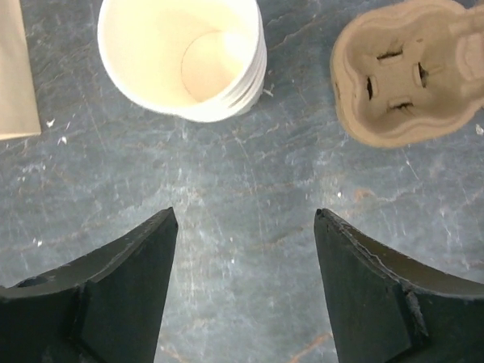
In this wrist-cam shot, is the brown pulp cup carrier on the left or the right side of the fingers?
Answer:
right
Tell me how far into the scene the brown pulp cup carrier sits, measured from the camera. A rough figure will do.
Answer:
283 mm
